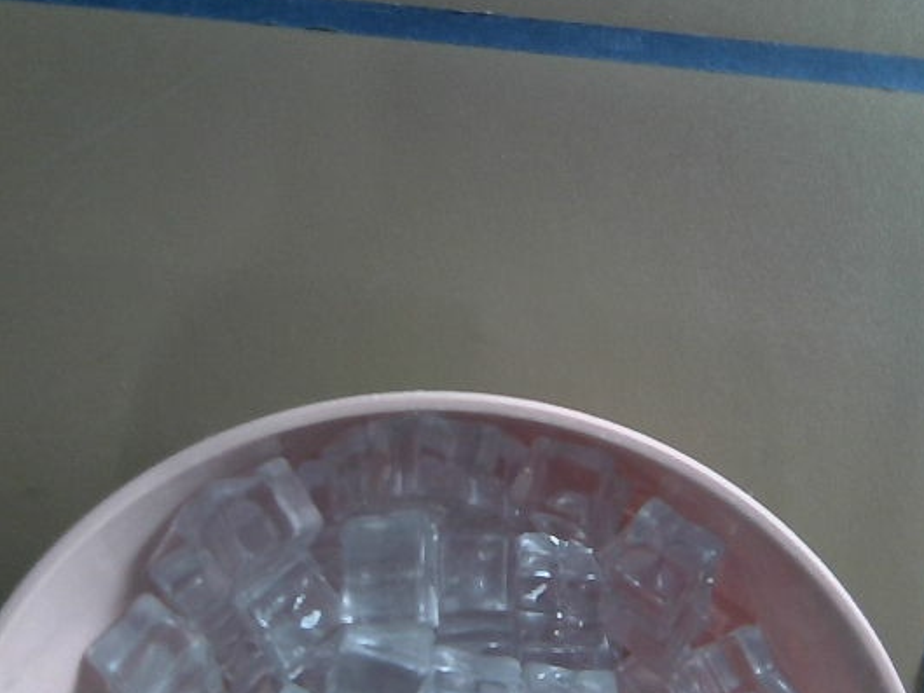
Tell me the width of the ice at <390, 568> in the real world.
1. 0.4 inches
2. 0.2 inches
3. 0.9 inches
3. 0.9 inches

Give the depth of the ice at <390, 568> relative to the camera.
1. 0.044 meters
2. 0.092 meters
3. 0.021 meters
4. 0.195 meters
4. 0.195 meters

